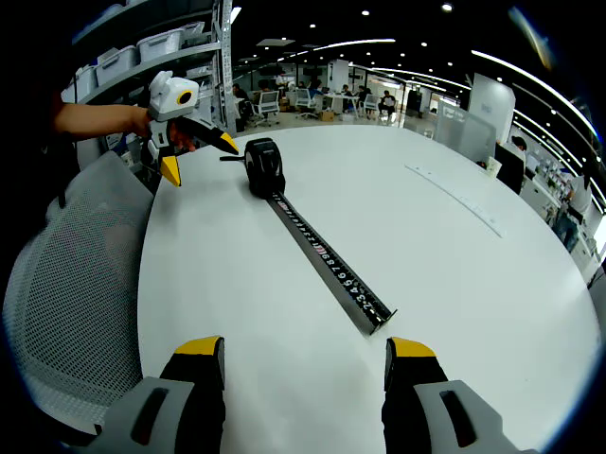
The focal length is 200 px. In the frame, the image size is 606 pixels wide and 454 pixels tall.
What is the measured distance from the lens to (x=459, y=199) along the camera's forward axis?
1.125 ft

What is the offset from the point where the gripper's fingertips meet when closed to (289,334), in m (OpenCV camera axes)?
(-0.018, 0.017, 0.032)

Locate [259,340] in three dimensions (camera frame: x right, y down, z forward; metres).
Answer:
(-0.039, 0.084, 0.152)

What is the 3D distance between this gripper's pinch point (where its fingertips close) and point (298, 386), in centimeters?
5.1

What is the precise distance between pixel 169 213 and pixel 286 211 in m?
0.207

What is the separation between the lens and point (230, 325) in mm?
159

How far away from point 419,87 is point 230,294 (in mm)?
6465

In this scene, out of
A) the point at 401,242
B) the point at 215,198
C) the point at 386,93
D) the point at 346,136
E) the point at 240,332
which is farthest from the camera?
the point at 386,93

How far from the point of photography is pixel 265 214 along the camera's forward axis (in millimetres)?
275

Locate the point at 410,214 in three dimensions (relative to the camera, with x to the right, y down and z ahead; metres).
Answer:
(0.166, -0.043, 0.285)

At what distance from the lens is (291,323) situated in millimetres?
165

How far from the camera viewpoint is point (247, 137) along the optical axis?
61.5cm

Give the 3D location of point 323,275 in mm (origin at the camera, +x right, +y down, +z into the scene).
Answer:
(18, 34, 199)

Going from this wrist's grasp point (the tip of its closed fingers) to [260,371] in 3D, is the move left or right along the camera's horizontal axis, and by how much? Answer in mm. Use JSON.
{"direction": "left", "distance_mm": 40}

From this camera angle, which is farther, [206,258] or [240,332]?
[206,258]

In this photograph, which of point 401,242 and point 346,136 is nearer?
point 401,242

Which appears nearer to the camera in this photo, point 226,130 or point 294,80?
point 226,130

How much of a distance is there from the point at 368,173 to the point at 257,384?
39.8cm

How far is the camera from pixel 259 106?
3.408 meters

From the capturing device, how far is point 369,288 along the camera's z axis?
19.2 centimetres

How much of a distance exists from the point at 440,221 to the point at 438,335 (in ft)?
0.658

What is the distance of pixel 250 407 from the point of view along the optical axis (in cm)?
11.0

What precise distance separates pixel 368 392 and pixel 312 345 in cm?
6.3

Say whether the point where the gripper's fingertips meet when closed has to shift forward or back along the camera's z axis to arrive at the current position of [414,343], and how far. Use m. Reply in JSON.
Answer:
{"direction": "back", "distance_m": 0.042}

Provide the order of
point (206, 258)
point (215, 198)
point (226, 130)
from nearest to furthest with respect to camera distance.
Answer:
1. point (206, 258)
2. point (215, 198)
3. point (226, 130)

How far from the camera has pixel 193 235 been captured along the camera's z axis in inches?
9.60

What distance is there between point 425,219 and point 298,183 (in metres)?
0.223
